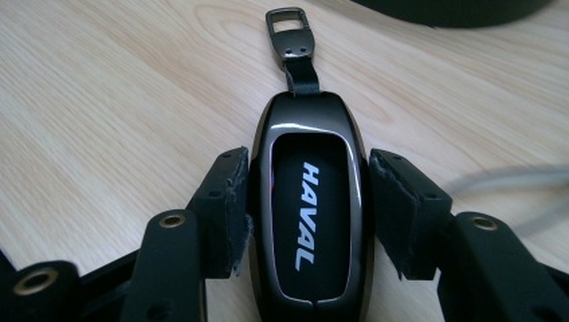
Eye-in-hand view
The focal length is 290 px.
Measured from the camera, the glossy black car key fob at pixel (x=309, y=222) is 0.083 m away.
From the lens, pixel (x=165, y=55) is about 0.147 m away.
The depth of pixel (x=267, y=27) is 0.148 m.
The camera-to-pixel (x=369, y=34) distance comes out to 0.151 m.
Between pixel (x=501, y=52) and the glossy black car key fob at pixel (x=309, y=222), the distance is 0.137 m.
